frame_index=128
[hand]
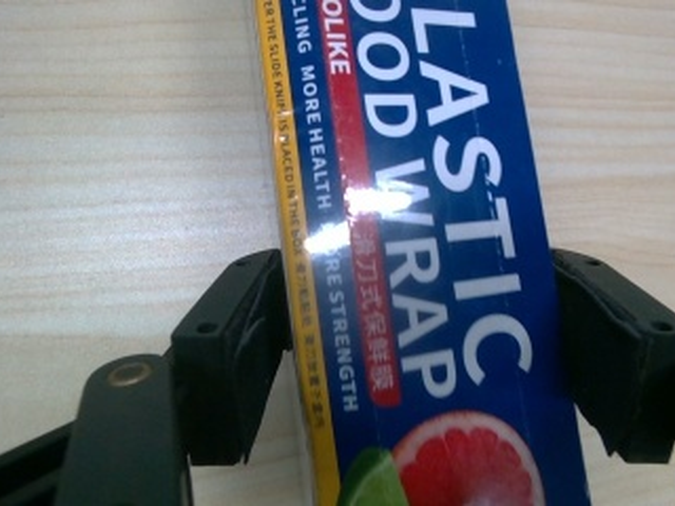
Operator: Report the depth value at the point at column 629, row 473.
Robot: 13.7cm
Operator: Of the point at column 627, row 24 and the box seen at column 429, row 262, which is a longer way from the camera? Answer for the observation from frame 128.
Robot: the point at column 627, row 24
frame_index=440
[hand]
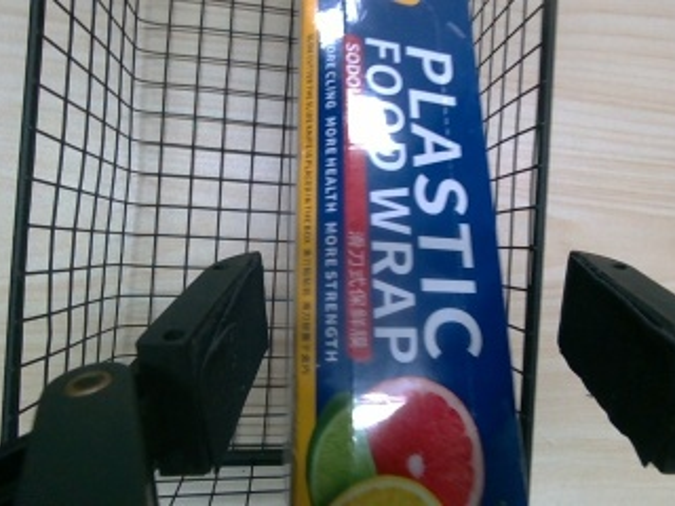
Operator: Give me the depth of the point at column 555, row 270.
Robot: 22.3cm
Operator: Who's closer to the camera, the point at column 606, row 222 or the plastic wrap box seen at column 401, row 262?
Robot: the plastic wrap box seen at column 401, row 262
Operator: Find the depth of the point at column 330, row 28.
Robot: 11.9cm
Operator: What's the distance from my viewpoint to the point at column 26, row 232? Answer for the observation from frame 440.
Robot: 12.9cm
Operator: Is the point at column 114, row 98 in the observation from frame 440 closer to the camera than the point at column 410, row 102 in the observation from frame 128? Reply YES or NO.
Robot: NO
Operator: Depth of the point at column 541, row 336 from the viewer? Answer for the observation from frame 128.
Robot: 7.9cm
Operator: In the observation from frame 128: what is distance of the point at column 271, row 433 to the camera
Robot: 12.6cm
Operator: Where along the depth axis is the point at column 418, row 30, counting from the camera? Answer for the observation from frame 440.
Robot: 12.5cm
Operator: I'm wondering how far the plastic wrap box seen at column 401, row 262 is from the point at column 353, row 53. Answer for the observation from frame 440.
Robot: 5.6cm
